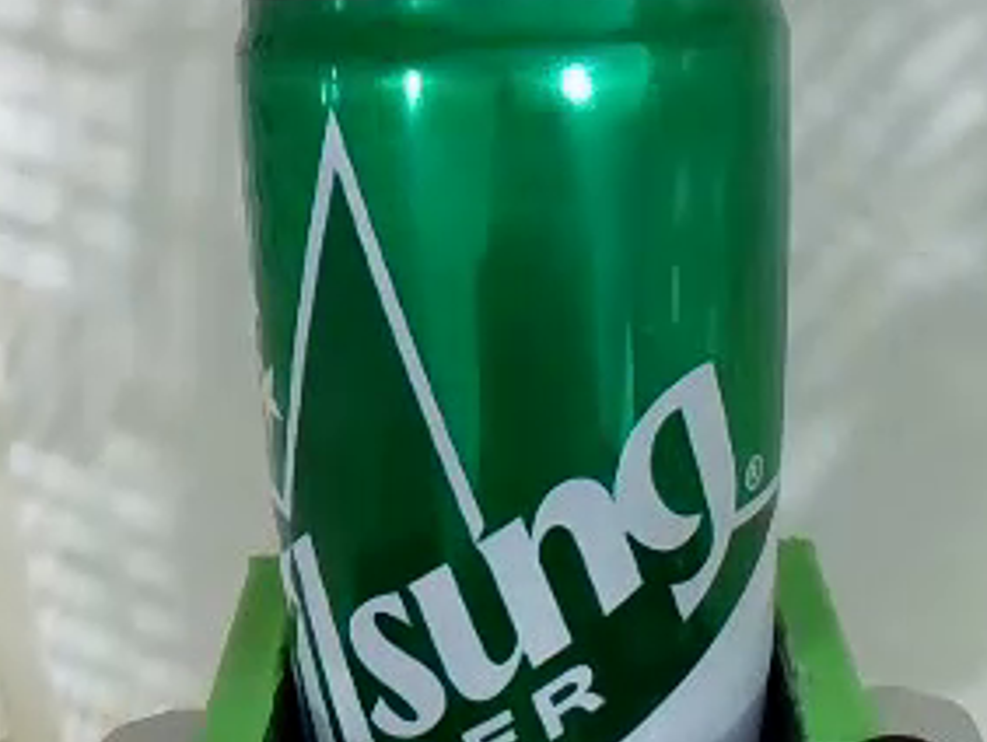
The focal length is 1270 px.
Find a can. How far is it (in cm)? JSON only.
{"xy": [516, 155], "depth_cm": 9.8}
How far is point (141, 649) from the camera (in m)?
0.22
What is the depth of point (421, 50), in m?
0.10
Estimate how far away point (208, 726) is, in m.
0.11
